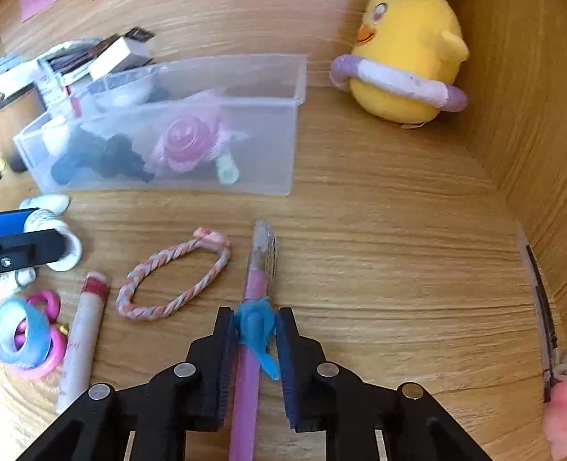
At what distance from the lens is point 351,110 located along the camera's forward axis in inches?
12.65

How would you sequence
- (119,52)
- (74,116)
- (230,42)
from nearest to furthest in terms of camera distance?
1. (74,116)
2. (119,52)
3. (230,42)

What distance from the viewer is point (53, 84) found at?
0.252 metres

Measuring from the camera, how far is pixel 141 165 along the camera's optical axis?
0.187 metres

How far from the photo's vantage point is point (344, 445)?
0.046 metres

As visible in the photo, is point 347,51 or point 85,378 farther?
point 347,51

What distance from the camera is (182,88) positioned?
0.282 m

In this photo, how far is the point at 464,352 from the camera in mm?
115

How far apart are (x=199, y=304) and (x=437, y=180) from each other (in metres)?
0.217

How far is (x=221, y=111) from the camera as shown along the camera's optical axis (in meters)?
0.151

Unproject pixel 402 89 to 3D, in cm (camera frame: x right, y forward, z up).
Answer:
(11.0, 21.1, 12.6)

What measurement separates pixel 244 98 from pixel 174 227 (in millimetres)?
95

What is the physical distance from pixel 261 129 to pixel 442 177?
0.172 metres

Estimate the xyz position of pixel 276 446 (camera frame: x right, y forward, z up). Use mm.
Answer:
(0, 89, -88)

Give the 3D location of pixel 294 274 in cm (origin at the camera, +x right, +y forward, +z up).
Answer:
(0.6, 15.2, -2.4)

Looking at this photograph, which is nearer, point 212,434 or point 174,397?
point 174,397

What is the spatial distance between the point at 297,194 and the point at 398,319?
111 millimetres

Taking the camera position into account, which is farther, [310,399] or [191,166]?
[191,166]

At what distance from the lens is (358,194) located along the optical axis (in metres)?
0.202

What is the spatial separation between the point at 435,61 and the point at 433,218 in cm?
16.0

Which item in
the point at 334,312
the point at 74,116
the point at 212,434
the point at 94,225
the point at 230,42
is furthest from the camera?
the point at 230,42

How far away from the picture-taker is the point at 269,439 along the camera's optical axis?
0.301ft

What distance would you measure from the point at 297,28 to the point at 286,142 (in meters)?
0.284
